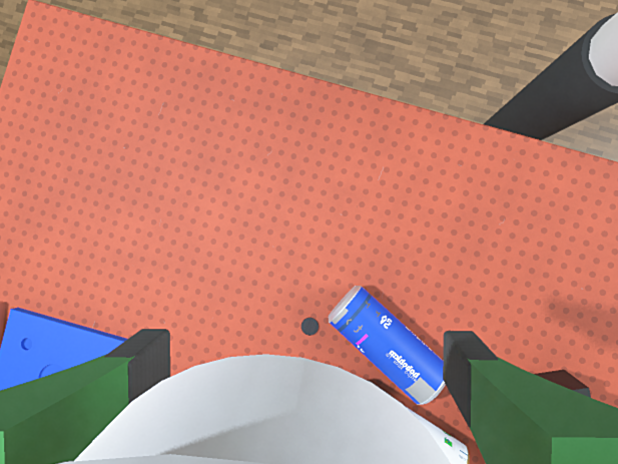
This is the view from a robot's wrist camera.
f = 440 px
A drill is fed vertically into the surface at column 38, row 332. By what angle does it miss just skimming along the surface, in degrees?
90
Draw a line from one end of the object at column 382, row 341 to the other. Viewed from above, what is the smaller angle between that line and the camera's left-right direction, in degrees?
42
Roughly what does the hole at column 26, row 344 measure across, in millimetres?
15
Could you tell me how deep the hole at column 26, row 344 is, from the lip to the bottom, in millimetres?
5
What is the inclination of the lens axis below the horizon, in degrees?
82
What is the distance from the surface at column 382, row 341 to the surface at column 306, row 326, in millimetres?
99
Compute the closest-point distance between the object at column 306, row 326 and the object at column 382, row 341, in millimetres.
23
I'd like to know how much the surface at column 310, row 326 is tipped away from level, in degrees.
0
